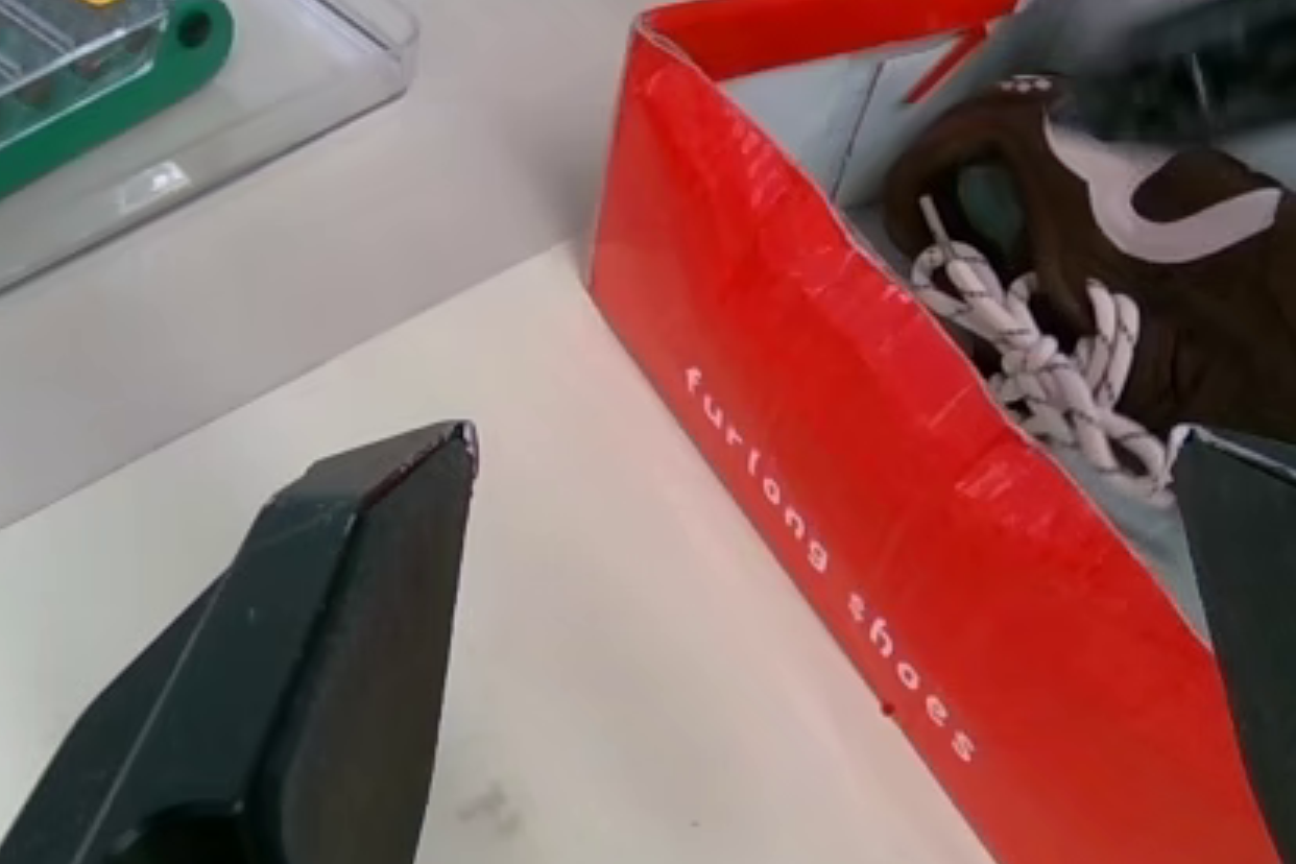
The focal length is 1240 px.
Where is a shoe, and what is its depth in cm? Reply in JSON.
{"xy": [1141, 292], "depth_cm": 28.0}
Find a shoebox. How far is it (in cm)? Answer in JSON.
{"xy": [1015, 608], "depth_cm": 21.1}
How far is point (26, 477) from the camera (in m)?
0.251
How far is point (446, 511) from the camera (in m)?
0.096
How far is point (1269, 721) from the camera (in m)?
0.088
